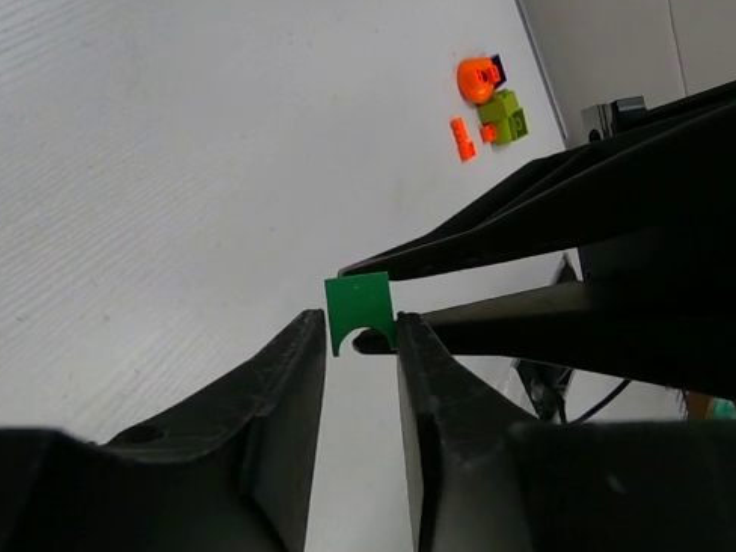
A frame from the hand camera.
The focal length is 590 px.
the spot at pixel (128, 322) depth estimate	32.4 cm
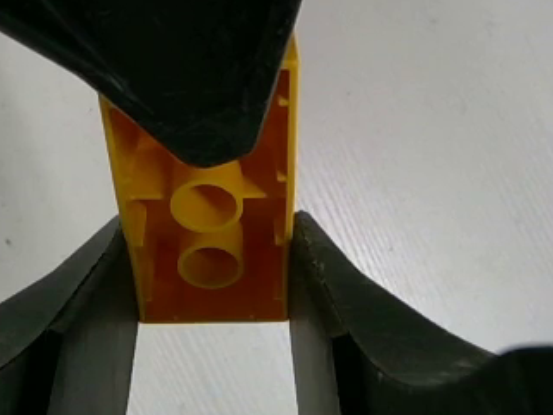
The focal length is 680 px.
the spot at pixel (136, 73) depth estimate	9.2 cm
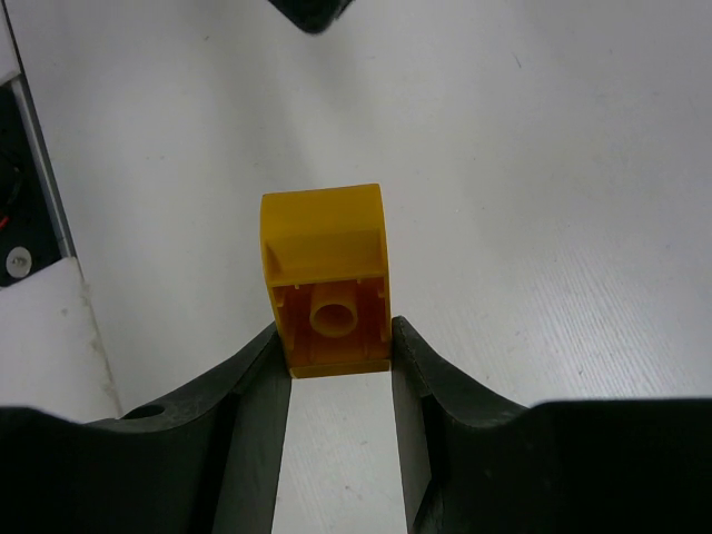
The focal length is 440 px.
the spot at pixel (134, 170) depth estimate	40.4 cm
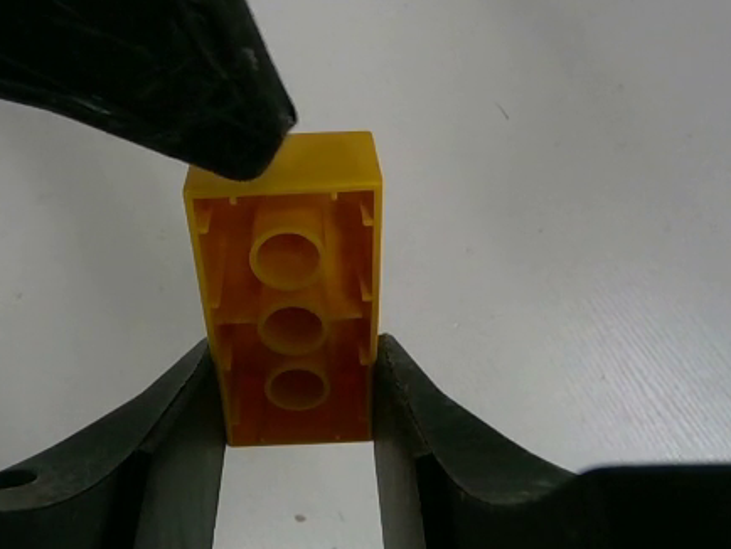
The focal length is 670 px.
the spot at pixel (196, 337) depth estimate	38.3 cm
